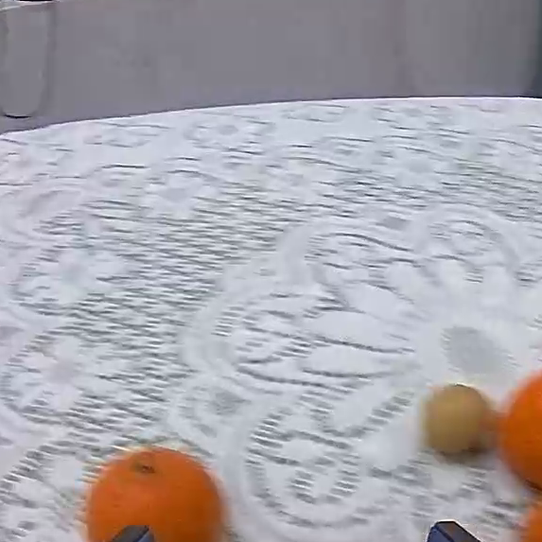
[request] Quick one: is the yellow-green fruit at (457, 414) under 2.4 in wide?
[reply] yes
